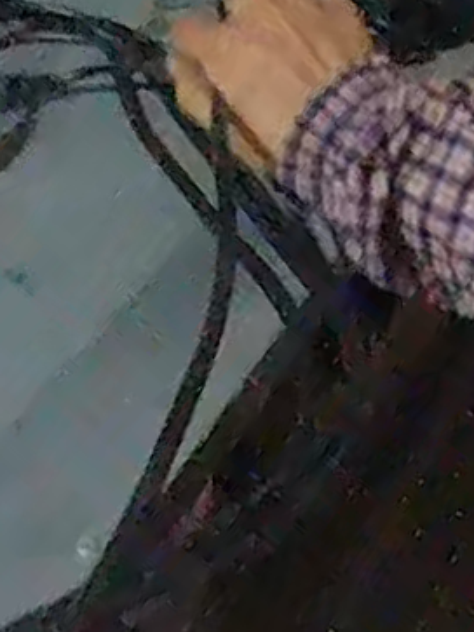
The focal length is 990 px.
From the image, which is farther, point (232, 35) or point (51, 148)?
point (51, 148)

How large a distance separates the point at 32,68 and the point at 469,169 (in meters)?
0.430

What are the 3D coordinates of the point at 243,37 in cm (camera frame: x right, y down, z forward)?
(0.3, -13.4, 46.4)

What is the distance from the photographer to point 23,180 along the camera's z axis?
0.659m

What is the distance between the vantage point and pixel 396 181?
0.419 metres

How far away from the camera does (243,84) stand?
46.5 cm

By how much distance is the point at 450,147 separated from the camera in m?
0.410

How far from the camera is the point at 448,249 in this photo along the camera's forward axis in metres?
0.423

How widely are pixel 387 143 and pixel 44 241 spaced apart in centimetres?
25.9

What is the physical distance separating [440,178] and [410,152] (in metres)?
0.020

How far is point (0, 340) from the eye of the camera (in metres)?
0.549

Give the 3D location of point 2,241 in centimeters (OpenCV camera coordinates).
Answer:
(-14.2, -4.6, 60.1)

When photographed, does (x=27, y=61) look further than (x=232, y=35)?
Yes

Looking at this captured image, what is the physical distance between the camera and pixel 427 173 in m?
0.418

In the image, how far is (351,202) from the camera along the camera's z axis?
0.429 m

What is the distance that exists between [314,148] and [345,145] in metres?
0.016

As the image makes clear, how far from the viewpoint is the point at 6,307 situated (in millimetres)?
563

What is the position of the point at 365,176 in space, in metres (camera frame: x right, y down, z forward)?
(0.055, -0.060, 0.421)

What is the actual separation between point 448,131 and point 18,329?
0.874ft

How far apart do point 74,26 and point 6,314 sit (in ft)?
1.011
